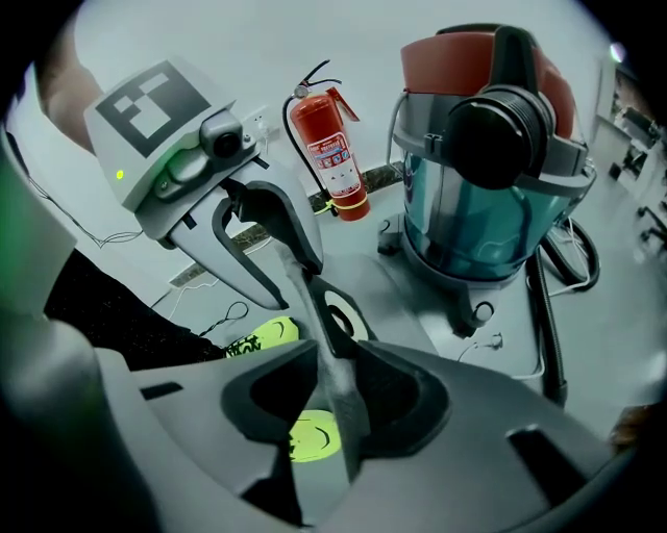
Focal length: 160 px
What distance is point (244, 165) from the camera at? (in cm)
9.9 cm

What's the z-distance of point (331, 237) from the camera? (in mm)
568 mm

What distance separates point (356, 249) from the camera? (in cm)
50.1 cm

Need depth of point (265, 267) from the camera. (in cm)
61.9 cm

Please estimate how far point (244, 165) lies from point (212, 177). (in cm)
2.7 cm

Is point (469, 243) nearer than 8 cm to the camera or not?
no

